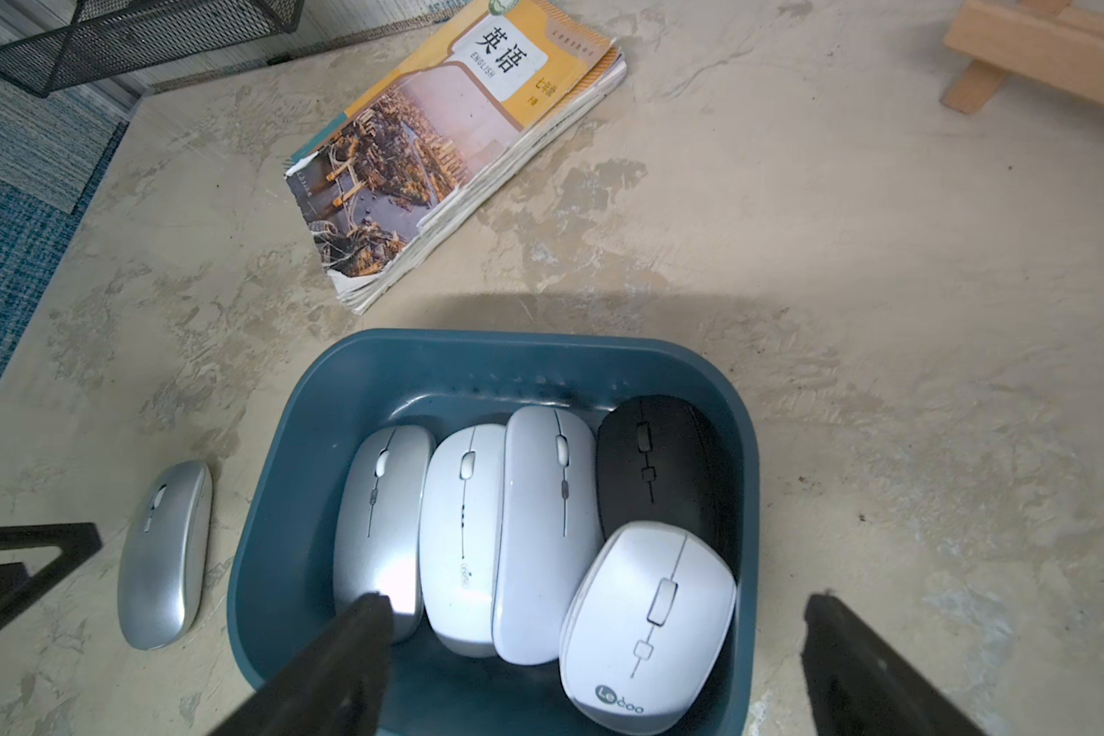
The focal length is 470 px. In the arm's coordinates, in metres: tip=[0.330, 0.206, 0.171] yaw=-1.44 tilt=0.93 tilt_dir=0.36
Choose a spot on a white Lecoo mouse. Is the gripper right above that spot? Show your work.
White Lecoo mouse: at (648, 626)
Where the gripper would land: (670, 610)
Error right in the image ≈ -0.009 m
Error up in the image ≈ -0.006 m
Image right, in the arm's axes = (cos(yaw), sin(yaw)) = (cos(-1.44), sin(-1.44)) = (0.130, -0.991)
Image up, in the arm's axes = (-sin(yaw), cos(yaw)) = (0.991, 0.130)
Move = error right × image right + error up × image up = -0.009 × (0.130, -0.991) + (-0.006) × (0.991, 0.130) = (-0.007, 0.008) m
Goal = tip + move = (0.330, 0.206) + (-0.007, 0.008) = (0.323, 0.214) m
Distance to move = √((-0.007)² + 0.008²) = 0.011 m
Lined up (within 0.02 m)? 0.011 < 0.02, so yes
